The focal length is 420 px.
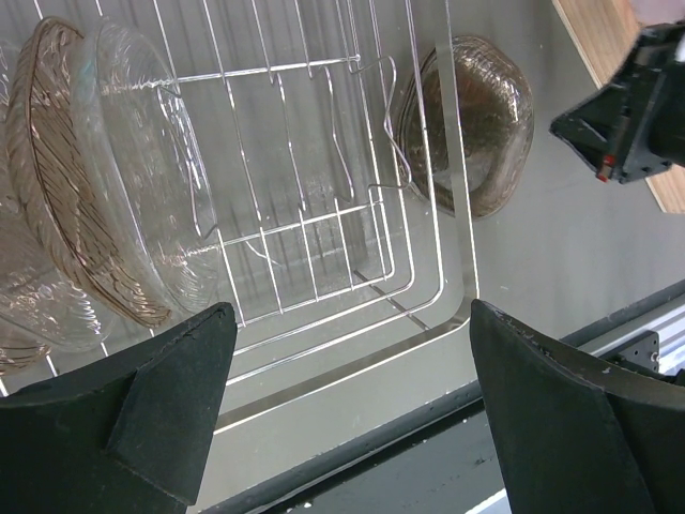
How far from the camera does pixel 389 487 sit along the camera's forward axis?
0.42 meters

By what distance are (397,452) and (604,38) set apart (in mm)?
459

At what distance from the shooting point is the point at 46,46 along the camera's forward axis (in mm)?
181

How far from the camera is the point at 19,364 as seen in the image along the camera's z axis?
20.3 cm

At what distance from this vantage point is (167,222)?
11.38 inches

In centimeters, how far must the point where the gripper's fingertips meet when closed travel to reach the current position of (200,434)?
6.2

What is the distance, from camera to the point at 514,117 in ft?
1.27

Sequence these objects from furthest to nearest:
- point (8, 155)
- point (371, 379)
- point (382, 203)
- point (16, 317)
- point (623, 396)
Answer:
point (371, 379), point (382, 203), point (16, 317), point (8, 155), point (623, 396)

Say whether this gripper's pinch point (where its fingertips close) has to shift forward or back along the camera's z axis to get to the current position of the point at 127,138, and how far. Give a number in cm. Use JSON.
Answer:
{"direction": "forward", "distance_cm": 9.4}

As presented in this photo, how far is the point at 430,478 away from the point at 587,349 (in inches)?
10.14

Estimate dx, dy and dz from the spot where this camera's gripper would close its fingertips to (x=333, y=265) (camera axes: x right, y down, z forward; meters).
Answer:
(-0.013, -0.013, 0.208)

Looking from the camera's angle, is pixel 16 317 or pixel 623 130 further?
pixel 623 130

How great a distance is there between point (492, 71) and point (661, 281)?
40.3 cm

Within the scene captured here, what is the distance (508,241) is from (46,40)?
1.321 ft

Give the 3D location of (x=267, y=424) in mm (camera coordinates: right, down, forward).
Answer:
(-70, 144, 359)

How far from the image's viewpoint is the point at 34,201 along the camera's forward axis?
5.96 inches

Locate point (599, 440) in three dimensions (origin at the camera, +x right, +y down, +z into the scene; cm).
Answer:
(4.3, 3.1, 7.0)

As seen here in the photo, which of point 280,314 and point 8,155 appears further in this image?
point 280,314

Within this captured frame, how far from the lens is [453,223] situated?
403 mm

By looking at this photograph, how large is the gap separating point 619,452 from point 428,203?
33.4 cm

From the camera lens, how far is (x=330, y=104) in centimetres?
33.1

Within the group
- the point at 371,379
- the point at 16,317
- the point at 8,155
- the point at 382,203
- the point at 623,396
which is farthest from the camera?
the point at 371,379

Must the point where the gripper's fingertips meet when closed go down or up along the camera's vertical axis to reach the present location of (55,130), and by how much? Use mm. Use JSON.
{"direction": "up", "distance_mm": 80}

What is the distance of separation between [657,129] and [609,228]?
0.26 meters

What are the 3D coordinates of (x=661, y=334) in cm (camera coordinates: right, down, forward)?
(44.9, 11.0, 59.1)

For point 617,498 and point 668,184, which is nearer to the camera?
point 617,498

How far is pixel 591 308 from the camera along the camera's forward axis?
1.692 feet
